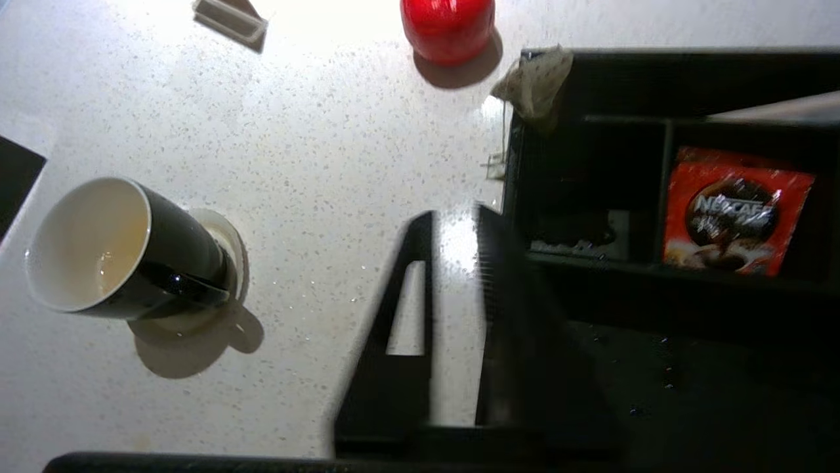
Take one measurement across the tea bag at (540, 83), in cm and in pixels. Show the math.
Physical size ≈ 3.9 cm
Edges: (519, 113), (566, 49)
Size in pixels = √((566 − 519)² + (113 − 49)²) = 79 px
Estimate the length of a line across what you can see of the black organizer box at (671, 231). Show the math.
Physical size ≈ 16.0 cm
Edges: (671, 52), (671, 334)
Size in pixels = 334 − 52 = 282 px
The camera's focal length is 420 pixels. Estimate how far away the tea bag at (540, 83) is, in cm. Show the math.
Depth = focal length × physical size ÷ size in pixels = 420 × 3.9 ÷ 79 = 20.7 cm
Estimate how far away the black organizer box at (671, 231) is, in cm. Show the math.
Depth = focal length × physical size ÷ size in pixels = 420 × 16.0 ÷ 282 = 23.8 cm
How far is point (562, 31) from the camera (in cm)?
34.0
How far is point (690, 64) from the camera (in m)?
0.217
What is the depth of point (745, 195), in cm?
22.4
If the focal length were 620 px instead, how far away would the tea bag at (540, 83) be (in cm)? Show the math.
Depth = focal length × physical size ÷ size in pixels = 620 × 3.9 ÷ 79 = 30.6 cm
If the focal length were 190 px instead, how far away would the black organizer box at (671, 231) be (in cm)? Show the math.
Depth = focal length × physical size ÷ size in pixels = 190 × 16.0 ÷ 282 = 10.8 cm
